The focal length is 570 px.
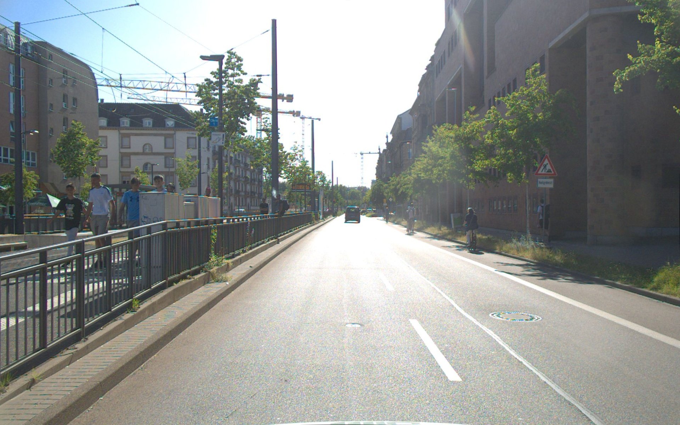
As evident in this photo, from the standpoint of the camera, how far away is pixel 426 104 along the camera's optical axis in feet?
228

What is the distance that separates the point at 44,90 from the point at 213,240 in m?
62.7

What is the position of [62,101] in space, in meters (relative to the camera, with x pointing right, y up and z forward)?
(-33.64, 12.24, 67.97)

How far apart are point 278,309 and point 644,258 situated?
1228 centimetres

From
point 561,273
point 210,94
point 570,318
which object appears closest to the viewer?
point 570,318

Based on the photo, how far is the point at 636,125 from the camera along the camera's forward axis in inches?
1005

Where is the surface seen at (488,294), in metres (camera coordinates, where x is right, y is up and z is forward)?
(2.70, -1.55, 10.84)

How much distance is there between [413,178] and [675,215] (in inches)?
1095

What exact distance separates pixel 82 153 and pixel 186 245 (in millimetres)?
24394

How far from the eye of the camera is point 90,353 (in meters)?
5.52

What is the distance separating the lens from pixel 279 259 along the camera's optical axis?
695 inches

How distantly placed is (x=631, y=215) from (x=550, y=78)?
7.02 m

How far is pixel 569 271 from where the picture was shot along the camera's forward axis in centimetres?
1513

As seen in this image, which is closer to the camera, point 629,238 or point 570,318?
point 570,318

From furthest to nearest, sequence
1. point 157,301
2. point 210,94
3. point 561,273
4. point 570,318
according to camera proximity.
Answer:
point 210,94, point 561,273, point 570,318, point 157,301

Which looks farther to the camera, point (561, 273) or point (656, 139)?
point (656, 139)

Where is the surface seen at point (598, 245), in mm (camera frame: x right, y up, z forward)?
(9526, -1320, 21574)

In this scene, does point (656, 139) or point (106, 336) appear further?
point (656, 139)

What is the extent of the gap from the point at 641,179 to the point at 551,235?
15.3ft

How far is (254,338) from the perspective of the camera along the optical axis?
686 cm

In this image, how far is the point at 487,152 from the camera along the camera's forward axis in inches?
1222

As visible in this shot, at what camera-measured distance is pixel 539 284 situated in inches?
491

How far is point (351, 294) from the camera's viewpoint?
35.2 feet
